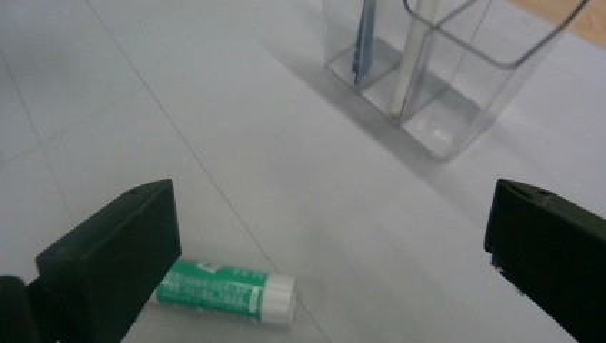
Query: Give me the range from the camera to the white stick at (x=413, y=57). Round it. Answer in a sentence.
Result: The depth is 0.17 m.
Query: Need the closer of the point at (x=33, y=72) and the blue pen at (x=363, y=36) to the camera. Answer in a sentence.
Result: The blue pen at (x=363, y=36) is nearer.
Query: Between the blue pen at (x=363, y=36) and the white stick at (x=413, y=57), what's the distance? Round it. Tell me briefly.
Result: Just about 0.04 m.
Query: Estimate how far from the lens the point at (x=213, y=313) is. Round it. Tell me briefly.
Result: Approximately 0.17 m.
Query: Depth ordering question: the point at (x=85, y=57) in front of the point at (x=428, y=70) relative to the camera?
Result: No.
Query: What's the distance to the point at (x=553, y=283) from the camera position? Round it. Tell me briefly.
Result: 0.07 m.
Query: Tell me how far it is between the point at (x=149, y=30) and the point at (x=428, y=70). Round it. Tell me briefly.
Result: Roughly 0.26 m.
